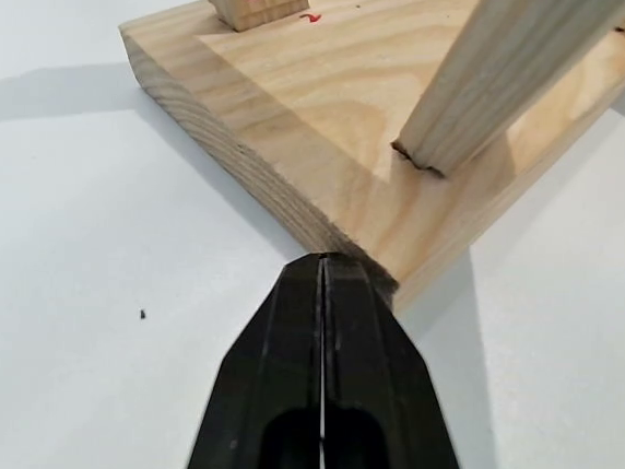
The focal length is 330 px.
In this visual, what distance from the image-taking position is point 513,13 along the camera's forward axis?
0.220 feet

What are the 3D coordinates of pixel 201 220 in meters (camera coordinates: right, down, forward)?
(-0.046, -0.006, 0.139)

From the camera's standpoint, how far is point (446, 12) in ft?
0.568

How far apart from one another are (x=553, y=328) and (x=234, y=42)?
17.2cm

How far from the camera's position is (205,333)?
0.363 ft

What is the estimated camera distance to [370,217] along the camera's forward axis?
9.3 cm

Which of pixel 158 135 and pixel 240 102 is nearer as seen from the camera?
pixel 240 102

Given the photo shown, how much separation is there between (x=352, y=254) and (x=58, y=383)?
98mm

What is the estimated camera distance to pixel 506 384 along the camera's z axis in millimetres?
102

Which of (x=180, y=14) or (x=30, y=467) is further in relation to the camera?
(x=180, y=14)

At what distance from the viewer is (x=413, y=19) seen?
165mm

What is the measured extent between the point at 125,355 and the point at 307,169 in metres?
0.083

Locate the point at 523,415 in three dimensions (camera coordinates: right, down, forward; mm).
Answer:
(65, 56, 97)

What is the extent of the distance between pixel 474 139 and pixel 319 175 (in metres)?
0.044

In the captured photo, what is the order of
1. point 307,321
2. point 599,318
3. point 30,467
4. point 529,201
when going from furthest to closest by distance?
point 529,201 → point 599,318 → point 30,467 → point 307,321

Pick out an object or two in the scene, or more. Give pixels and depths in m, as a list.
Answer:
- seat board (338, 126): 0.116 m

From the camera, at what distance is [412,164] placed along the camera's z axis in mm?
104

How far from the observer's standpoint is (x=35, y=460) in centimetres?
9.1
